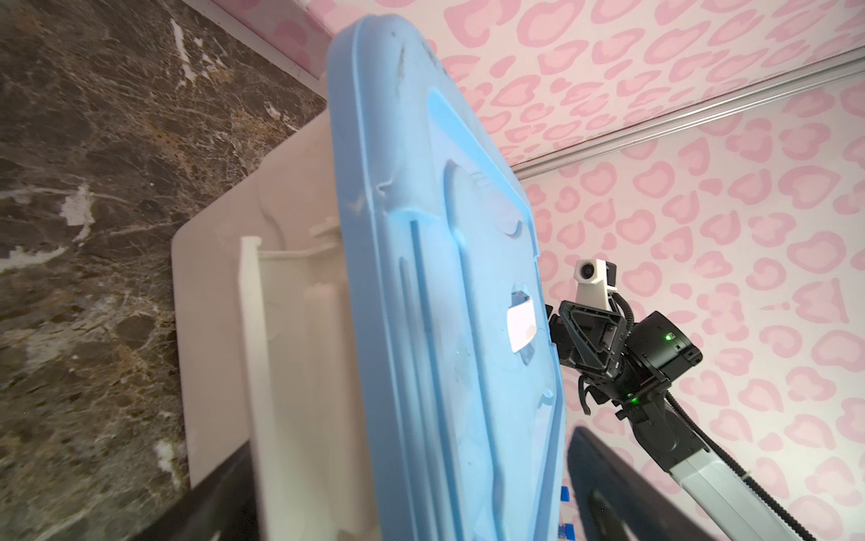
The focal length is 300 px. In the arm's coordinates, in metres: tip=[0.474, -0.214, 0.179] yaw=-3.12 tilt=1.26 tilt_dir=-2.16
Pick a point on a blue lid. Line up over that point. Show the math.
Blue lid: at (464, 401)
Where the gripper would land: (418, 445)
Offset right in the image: about 0.009 m
Offset up in the image: about 0.012 m
Image right, in the arm's axes = (cos(yaw), sin(yaw)) = (cos(-3.12), sin(-3.12)) = (-1.000, -0.022)
Image up, in the arm's axes = (-sin(yaw), cos(yaw)) = (0.022, -1.000)
Move = offset right * image right + offset up * image up = 0.009 * (-1.000, -0.022) + 0.012 * (0.022, -1.000) = (-0.009, -0.012) m
New position = tip + move = (0.474, -0.214) + (-0.009, -0.012) = (0.465, -0.226) m
Distance to move = sqrt((-0.009)^2 + (-0.012)^2) = 0.015 m
Lined up before moving (within 0.02 m)? 0.015 < 0.02, so yes
